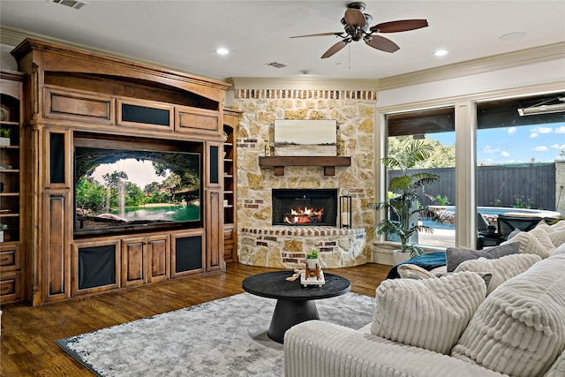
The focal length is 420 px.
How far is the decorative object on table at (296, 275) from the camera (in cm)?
338.6
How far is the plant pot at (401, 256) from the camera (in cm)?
582.4
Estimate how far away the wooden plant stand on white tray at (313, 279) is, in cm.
325.6
